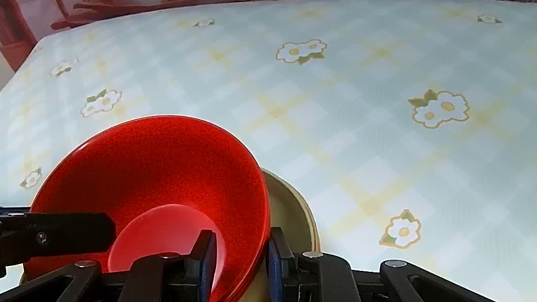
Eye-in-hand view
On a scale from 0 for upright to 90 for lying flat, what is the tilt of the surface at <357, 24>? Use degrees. Approximately 90 degrees.
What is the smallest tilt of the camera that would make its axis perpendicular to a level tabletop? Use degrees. Approximately 43 degrees.
